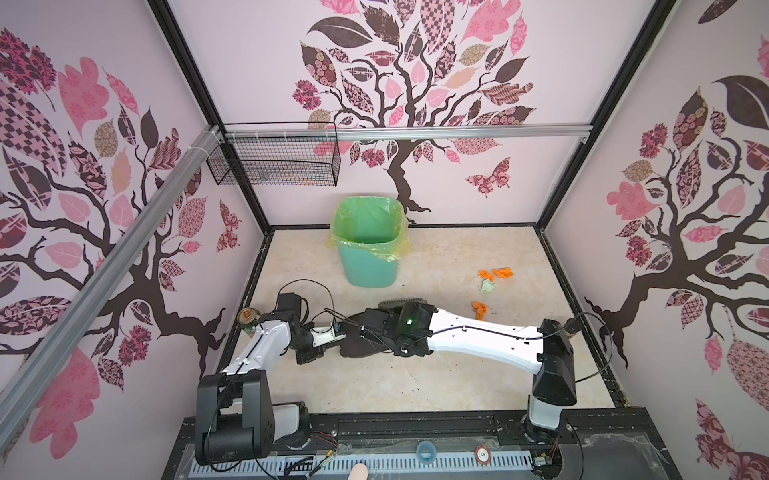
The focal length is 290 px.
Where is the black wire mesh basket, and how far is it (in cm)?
(251, 153), 95.4 cm
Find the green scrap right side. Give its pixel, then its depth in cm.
(487, 286), 103.2 cm
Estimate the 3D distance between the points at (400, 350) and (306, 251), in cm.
76.0
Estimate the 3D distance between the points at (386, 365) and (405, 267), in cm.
37.6
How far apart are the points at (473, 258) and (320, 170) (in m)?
0.650
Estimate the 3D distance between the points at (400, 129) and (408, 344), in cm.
71.6
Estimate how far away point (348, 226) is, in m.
0.982
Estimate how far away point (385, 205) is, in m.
0.963
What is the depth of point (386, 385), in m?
0.835
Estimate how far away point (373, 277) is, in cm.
106.6
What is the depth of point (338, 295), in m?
1.021
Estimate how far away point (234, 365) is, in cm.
47.1
